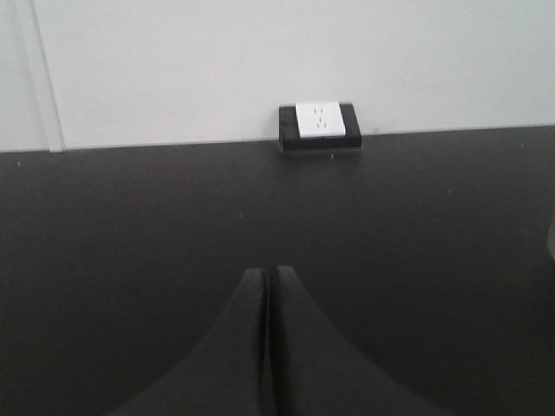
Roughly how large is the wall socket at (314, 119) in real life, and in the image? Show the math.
Real size ~ 8.7 cm
Endpoints: (297, 120), (342, 118)
Size in the image = sqrt((342 - 297)**2 + (120 - 118)**2) = 45 px
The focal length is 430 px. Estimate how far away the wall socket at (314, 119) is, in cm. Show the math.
Distance from the camera = focal length * real size / size in the image = 430 * 8.7 / 45 = 83.1 cm
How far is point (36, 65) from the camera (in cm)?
78.1
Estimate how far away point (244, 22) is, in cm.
78.8
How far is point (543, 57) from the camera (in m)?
0.855
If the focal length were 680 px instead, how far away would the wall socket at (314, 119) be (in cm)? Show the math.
Distance from the camera = focal length * real size / size in the image = 680 * 8.7 / 45 = 131.5 cm
